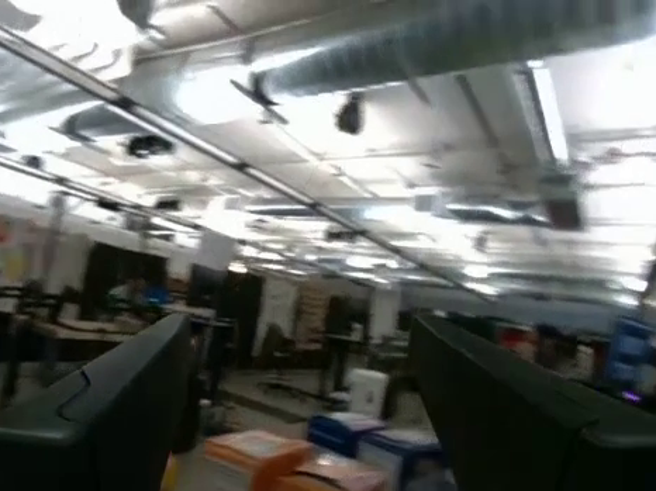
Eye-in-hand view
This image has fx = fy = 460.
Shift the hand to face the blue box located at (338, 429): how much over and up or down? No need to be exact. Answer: right: 5 centimetres / down: 21 centimetres
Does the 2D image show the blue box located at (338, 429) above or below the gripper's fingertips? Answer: below
